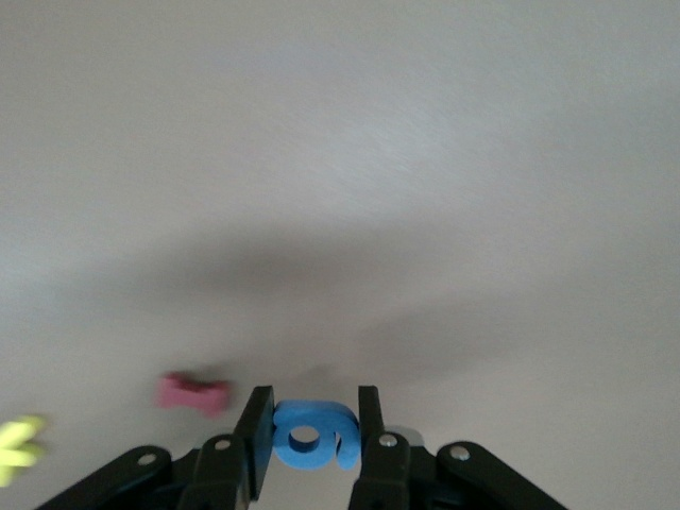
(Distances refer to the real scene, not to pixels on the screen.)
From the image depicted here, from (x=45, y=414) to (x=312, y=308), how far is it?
142mm

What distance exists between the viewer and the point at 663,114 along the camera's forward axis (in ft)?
0.626

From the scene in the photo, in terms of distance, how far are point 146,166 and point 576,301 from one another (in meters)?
0.215

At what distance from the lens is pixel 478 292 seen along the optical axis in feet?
0.653

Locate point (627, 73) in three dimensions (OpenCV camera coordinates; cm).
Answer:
(13.2, -8.4, 18.8)

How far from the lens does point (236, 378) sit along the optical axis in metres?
0.201

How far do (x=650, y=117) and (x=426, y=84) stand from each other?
107mm

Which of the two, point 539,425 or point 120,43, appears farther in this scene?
point 539,425

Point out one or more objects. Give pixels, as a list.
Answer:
- blue letter (310, 434)

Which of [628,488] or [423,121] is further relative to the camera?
[628,488]

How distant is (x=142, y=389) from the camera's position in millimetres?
200

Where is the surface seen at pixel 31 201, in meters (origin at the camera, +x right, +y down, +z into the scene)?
(-0.143, -0.025, 0.187)

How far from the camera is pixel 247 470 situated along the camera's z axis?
0.384ft

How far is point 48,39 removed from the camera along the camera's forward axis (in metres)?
0.179

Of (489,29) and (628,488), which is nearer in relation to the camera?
(489,29)

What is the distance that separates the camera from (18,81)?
0.593ft

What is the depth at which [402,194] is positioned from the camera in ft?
0.630

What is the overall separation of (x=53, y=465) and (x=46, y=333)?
0.224 feet
